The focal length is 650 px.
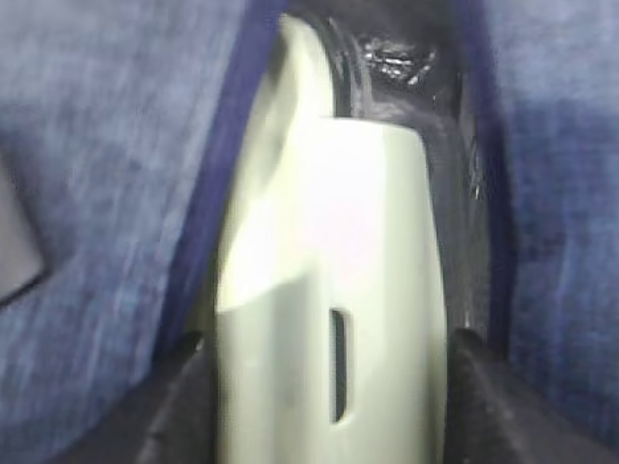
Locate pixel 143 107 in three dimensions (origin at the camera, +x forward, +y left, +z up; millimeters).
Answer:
(101, 26, 19)

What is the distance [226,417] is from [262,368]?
0.011m

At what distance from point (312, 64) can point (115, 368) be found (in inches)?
2.27

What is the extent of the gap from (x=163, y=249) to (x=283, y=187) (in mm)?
21

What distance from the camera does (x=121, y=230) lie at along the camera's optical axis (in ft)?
0.335

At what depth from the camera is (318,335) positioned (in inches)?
3.82

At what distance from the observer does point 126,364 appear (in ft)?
0.344

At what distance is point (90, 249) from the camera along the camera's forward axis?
102mm

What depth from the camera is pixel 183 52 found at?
0.333ft

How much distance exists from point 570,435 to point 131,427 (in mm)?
56

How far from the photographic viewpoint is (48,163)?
105mm

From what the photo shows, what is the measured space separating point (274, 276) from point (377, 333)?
18 mm

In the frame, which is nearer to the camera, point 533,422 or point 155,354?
point 533,422

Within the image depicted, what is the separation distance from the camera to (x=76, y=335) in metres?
0.105

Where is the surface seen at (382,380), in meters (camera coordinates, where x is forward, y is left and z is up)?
(0.097, -0.011, -0.022)

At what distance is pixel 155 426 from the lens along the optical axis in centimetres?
8.5

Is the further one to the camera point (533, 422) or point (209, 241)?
point (209, 241)

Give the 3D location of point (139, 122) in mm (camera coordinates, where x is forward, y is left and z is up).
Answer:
(101, 26, 17)

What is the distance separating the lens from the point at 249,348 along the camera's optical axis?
10.1 cm

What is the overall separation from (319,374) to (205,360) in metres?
0.021
